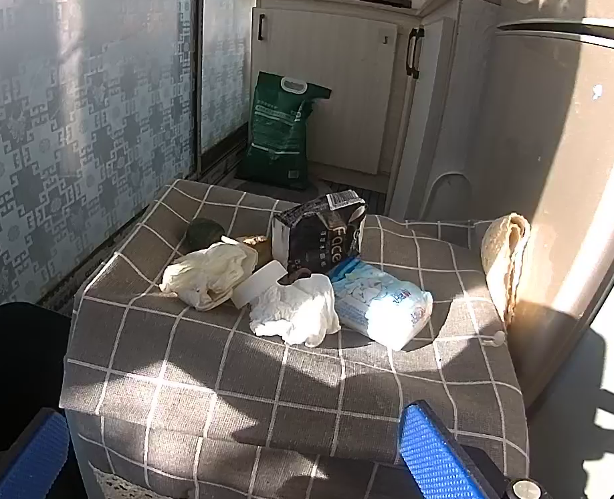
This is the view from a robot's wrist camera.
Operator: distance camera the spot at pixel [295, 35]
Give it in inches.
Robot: 54.0 in
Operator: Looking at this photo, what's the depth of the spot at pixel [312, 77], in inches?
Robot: 57.0 in
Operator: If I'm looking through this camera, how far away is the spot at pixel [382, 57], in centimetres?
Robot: 135.3 cm
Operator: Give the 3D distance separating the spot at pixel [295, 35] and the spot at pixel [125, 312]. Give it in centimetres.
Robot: 141.8 cm
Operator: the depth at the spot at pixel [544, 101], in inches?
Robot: 11.4 in
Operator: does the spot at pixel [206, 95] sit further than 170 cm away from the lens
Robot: Nope
